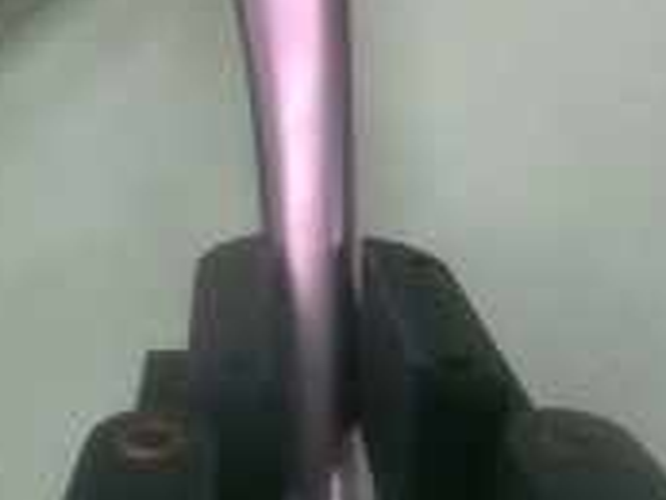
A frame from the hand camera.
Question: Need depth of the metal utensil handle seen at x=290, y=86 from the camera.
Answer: It's about 9.8 cm away.

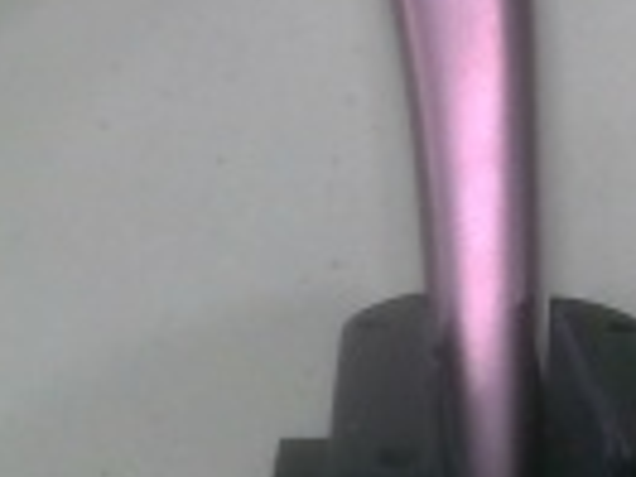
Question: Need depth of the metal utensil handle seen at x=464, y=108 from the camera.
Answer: It's about 10.4 cm away.

